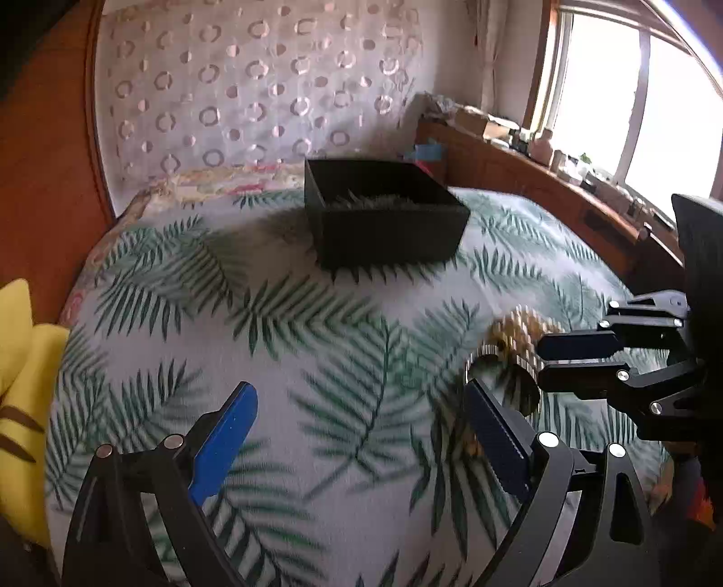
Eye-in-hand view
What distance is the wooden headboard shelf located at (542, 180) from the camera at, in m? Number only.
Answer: 1.110
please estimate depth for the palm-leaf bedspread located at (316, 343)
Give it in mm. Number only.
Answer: 172
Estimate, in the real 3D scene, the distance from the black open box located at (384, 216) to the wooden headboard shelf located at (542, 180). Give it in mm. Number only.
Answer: 1428
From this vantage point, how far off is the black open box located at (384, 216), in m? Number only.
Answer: 0.197
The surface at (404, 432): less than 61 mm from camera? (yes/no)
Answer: no
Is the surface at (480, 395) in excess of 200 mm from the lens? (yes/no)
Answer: no
